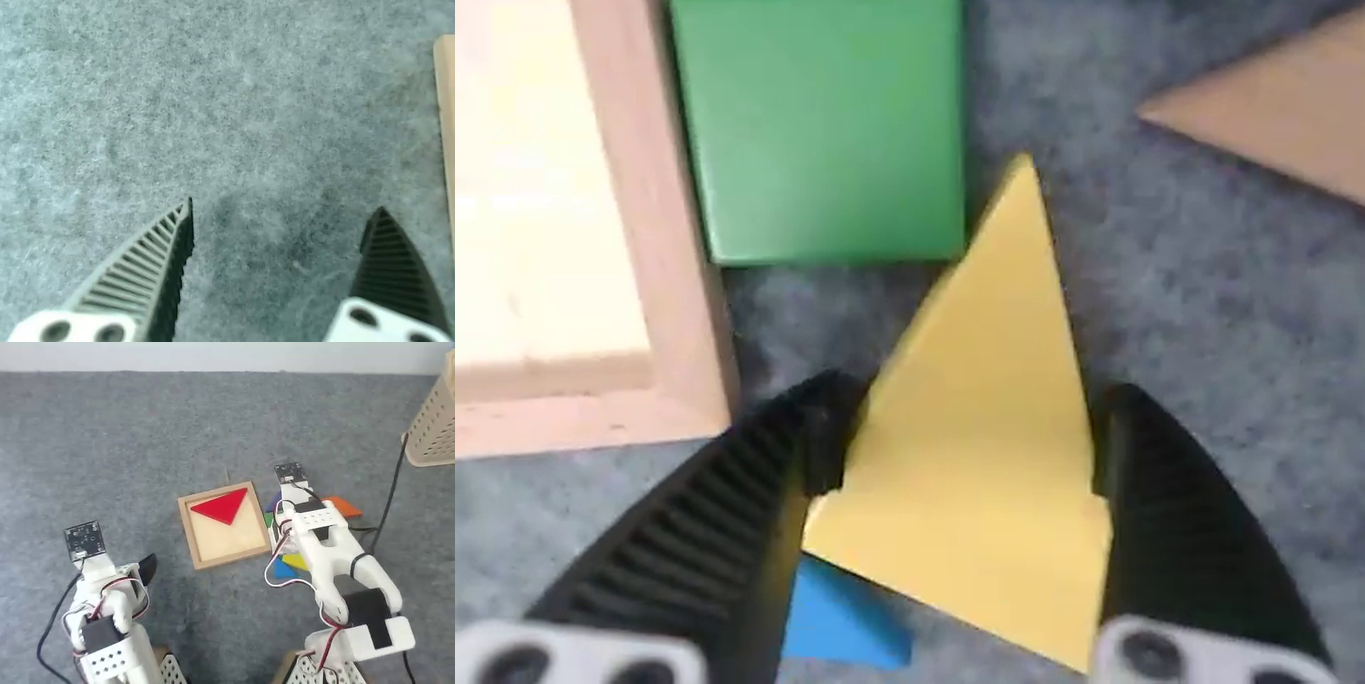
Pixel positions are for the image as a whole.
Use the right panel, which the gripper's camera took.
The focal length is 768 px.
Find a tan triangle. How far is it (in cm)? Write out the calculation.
Pixel: (1330, 106)
Edge pixels: (1286, 174), (1351, 10)
Span in pixels = √((1351 − 1286)² + (174 − 10)²) = 176 px
True span ≈ 2.1 cm
Depth = focal length × true span ÷ span in pixels = 768 × 2.1 ÷ 176 = 9.2 cm
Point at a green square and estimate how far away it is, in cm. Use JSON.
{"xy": [820, 118], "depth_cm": 9.8}
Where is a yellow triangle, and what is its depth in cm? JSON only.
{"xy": [974, 379], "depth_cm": 10.9}
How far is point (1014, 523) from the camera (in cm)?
11.7
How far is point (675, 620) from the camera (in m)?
0.078
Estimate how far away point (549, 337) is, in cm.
11.5
